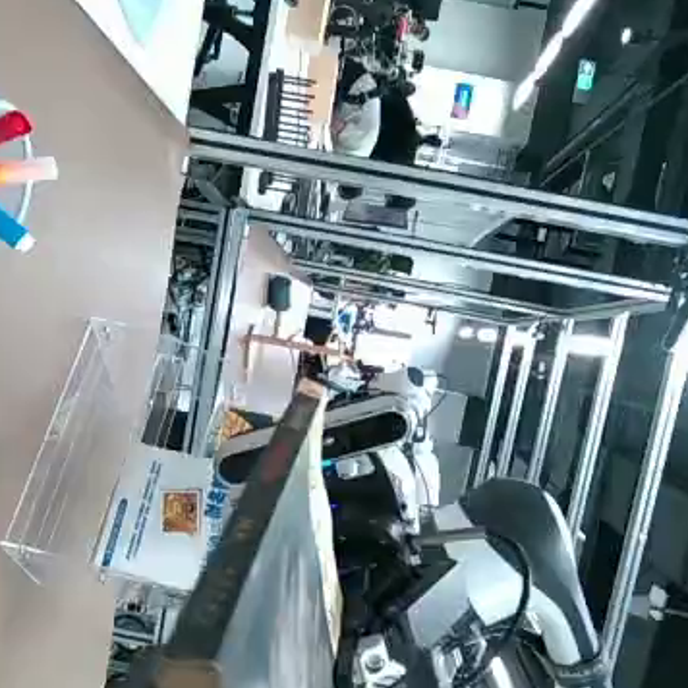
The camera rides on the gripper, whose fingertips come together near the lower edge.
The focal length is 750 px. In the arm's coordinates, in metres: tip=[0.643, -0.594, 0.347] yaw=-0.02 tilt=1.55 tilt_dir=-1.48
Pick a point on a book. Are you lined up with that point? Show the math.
Book: at (275, 640)
Going straight down, the gripper lands at: (278, 678)
Error right in the image ≈ 0.007 m
Error up in the image ≈ -0.003 m
Image right, in the arm's axes = (cos(yaw), sin(yaw)) = (cos(-0.02), sin(-0.02)) = (1.000, -0.020)
Image up, in the arm's axes = (-sin(yaw), cos(yaw)) = (0.020, 1.000)
Move = error right · image right + error up · image up = 0.007 · (1.000, -0.020) + (-0.003) · (0.020, 1.000) = (0.007, -0.003) m
Target = tip + move = (0.643, -0.594) + (0.007, -0.003) = (0.650, -0.597) m
Distance to move = √(0.007² + (-0.003)²) = 0.008 m
Lined up (within 0.02 m)? 0.008 < 0.02, so yes
